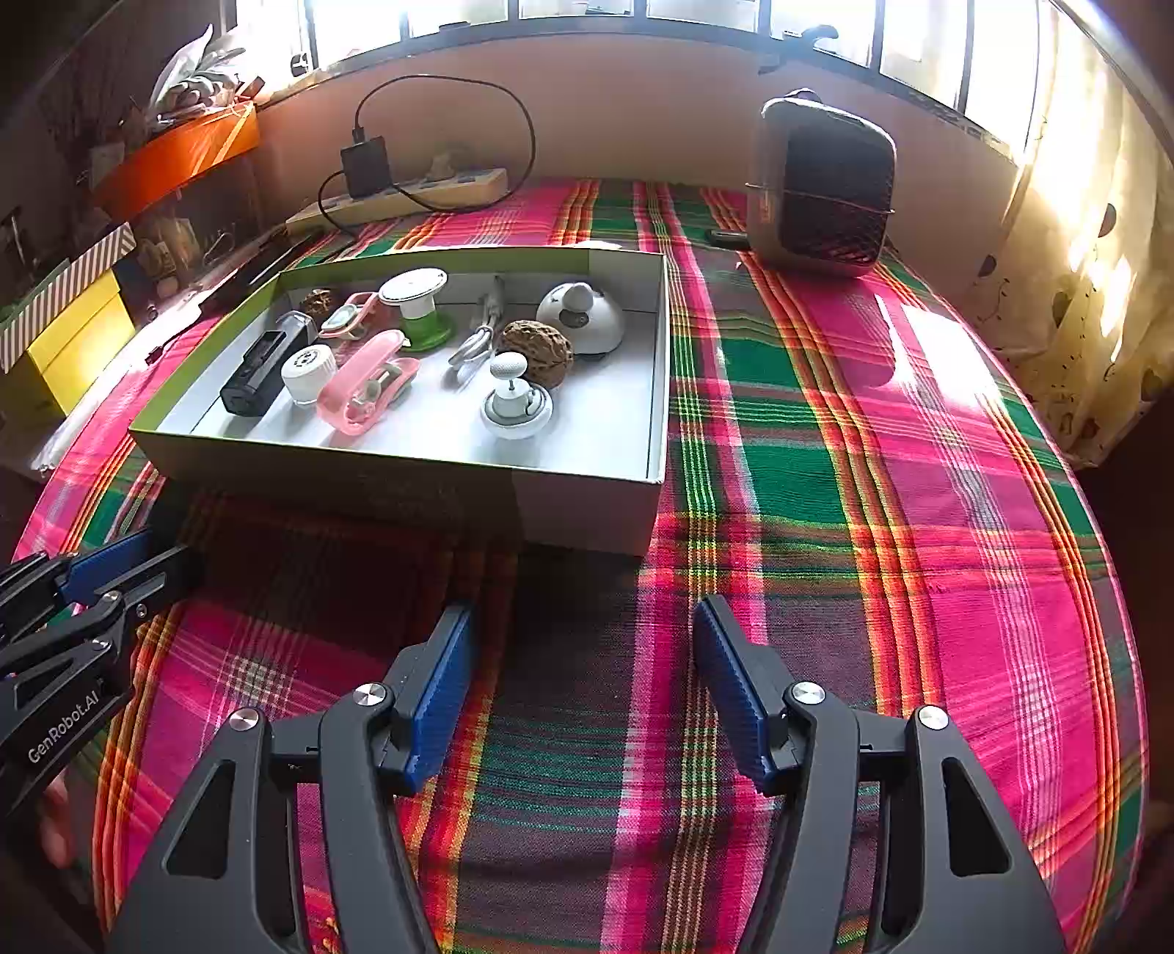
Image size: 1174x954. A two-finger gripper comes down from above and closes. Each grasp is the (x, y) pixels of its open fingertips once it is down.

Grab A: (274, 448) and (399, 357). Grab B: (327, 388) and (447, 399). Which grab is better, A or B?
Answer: B

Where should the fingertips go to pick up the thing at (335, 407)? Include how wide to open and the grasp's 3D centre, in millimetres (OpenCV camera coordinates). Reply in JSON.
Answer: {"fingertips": [[313, 452], [443, 357]], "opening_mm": 73, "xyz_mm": [-86, -39, 175]}

